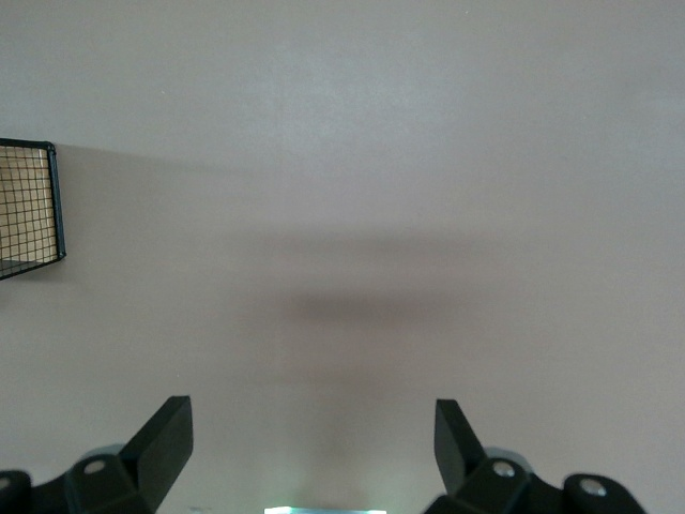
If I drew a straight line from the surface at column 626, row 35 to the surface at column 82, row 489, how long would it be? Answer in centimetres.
65.4 cm

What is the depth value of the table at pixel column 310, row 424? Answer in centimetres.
62.3 cm

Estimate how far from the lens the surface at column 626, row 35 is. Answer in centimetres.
49.7 cm

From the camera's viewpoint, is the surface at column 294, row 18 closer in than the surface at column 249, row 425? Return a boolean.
true

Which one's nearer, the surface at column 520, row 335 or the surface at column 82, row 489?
the surface at column 82, row 489

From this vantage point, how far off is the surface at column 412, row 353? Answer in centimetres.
59.4 cm

